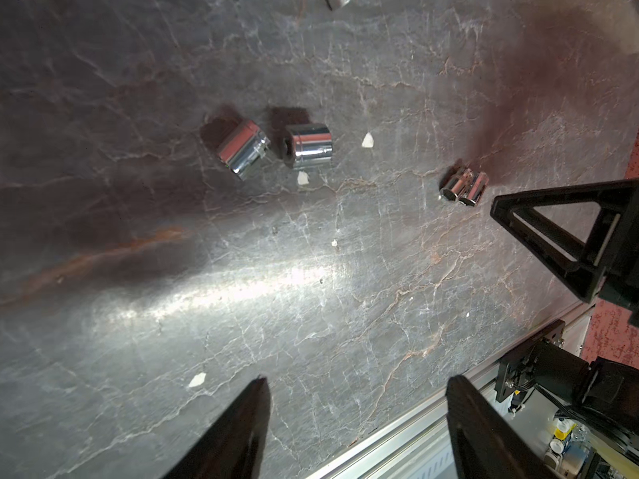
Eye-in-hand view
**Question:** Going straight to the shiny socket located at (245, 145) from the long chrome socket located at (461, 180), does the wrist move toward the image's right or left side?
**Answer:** left

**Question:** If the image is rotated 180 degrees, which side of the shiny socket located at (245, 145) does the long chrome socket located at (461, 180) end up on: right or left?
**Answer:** left

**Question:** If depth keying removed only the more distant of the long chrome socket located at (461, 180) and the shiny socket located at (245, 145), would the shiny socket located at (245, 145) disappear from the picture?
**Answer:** no

